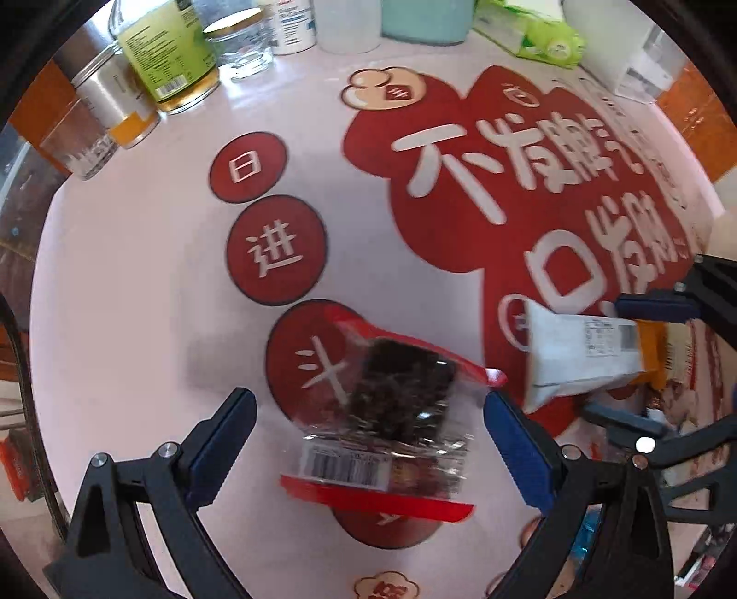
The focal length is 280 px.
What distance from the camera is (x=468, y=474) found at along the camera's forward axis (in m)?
0.109

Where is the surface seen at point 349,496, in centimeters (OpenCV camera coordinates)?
(-0.7, 7.9, 10.3)

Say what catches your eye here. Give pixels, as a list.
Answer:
- clear dark-snack packet (392, 415)

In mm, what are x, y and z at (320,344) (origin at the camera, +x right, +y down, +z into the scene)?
(-20, 14, 123)

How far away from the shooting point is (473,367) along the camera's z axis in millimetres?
120

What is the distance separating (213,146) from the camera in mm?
153

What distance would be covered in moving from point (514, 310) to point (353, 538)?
136mm

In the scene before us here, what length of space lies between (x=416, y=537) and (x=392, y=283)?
12.4 cm

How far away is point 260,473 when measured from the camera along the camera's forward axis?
11.0 centimetres

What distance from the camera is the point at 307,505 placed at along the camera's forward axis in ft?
0.349

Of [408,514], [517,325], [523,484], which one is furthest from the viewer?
[517,325]

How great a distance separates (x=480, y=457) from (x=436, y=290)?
8.2 cm

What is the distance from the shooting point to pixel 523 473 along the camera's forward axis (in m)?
0.070

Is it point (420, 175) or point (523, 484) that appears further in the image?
point (420, 175)

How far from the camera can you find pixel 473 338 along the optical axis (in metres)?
0.124

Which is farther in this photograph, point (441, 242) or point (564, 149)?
point (564, 149)

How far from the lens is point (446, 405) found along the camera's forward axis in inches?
4.19

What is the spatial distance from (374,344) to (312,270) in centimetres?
4.6
